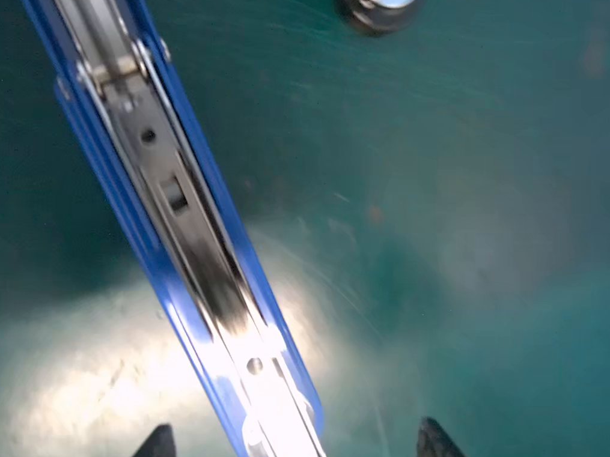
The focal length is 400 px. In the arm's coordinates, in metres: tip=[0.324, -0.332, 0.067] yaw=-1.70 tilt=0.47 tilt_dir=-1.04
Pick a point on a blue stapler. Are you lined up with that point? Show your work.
Blue stapler: pixel (155, 159)
Spot straight below the gripper: (261, 378)
Error right in the picture ~ -0.024 m
Error up in the picture ~ 0.058 m
Picture right, in the arm's axes = (cos(yaw), sin(yaw)) = (cos(-1.70), sin(-1.70)) = (-0.129, -0.992)
Picture up, in the arm's axes = (-sin(yaw), cos(yaw)) = (0.992, -0.129)
Move = error right * picture right + error up * picture up = -0.024 * (-0.129, -0.992) + 0.058 * (0.992, -0.129) = (0.061, 0.016) m
Target = tip + move = (0.324, -0.332) + (0.061, 0.016) = (0.385, -0.316) m
Distance to move = sqrt(0.061**2 + 0.016**2) = 0.063 m
Lined up (within 0.02 m)? 0.063 >= 0.02, so no
